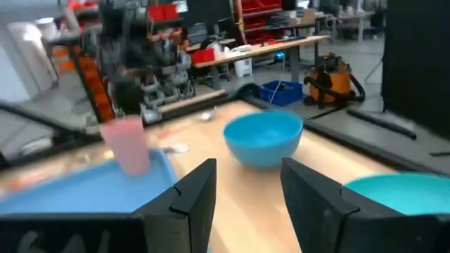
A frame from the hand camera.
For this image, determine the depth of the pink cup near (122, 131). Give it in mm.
462mm
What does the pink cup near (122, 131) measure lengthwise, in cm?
11.9cm
